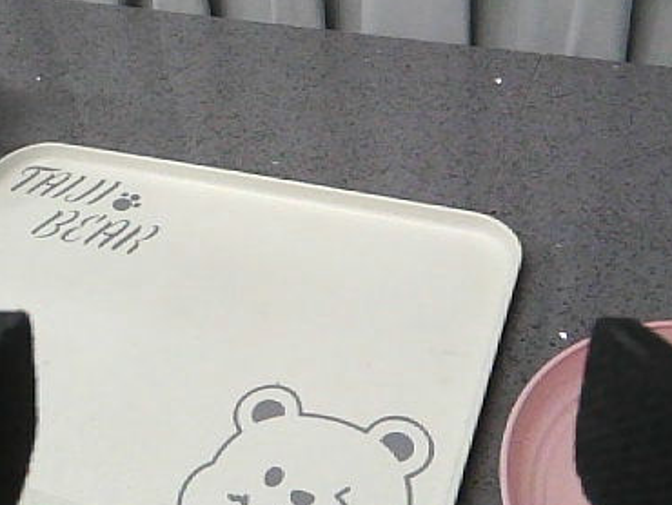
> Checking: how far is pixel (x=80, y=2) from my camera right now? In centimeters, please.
It's roughly 87.8 centimeters from the lens.
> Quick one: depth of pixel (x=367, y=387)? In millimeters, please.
Looks like 486 millimeters.
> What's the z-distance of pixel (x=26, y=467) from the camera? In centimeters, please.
The depth is 12.0 centimeters.
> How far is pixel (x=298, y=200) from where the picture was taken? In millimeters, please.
604 millimeters, roughly.
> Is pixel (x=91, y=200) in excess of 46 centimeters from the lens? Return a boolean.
true
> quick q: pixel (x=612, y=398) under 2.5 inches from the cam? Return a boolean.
false
